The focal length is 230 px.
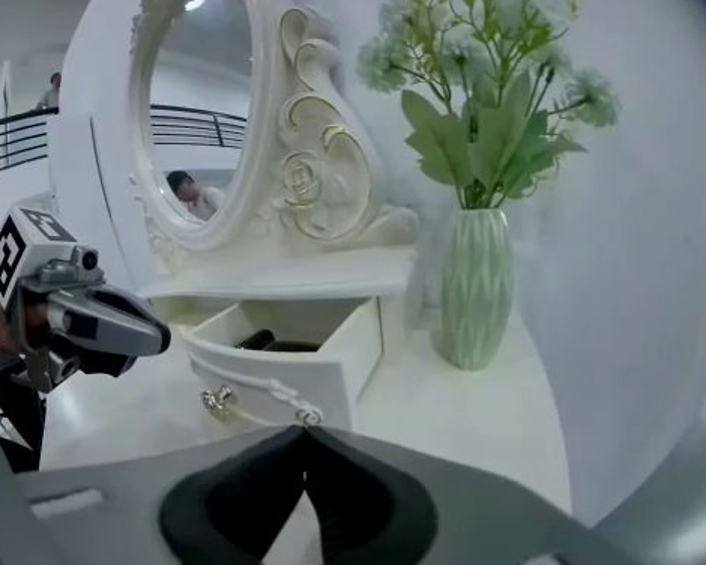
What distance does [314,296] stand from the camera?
0.529ft

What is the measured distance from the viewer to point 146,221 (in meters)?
0.472

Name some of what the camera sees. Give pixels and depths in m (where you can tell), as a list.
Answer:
- oval mirror (200, 111)
- green ribbed vase (479, 287): 0.152 m
- small white drawer (328, 365)

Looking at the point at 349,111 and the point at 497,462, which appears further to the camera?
the point at 349,111

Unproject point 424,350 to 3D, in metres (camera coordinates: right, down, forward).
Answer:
(0.072, 0.066, 0.219)

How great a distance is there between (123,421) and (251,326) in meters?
0.184

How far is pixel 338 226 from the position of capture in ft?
0.933

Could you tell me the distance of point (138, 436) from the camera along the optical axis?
12.2cm

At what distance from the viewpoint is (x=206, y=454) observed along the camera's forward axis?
0.056 meters

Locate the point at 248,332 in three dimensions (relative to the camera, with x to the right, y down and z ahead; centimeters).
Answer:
(-11.3, 5.4, 22.4)

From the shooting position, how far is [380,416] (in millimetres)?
149

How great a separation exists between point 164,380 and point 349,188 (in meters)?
0.333

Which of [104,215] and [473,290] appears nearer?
[473,290]

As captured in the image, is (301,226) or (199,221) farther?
(199,221)

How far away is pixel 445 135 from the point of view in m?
0.136

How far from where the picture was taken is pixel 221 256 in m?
0.395

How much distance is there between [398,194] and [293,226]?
0.145 metres

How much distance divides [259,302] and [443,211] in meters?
0.236
